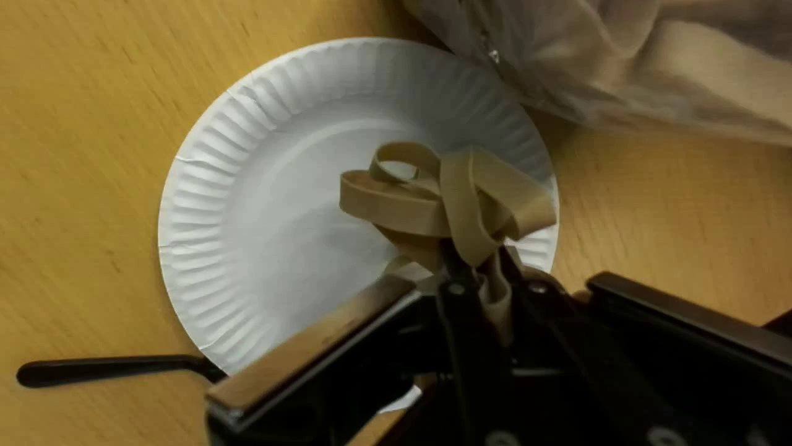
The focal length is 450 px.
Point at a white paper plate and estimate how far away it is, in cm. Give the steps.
Location: (268, 256)
Opposite edges: (161, 263), (502, 89)
Span in pixels = √((502 − 161)² + (263 − 89)²) = 383 px
Physical span ≈ 20.7 cm
Depth = focal length × physical span ÷ span in pixels = 450 × 20.7 ÷ 383 = 24.3 cm
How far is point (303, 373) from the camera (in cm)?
9.2
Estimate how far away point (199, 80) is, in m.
0.231
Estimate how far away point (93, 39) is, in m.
0.218
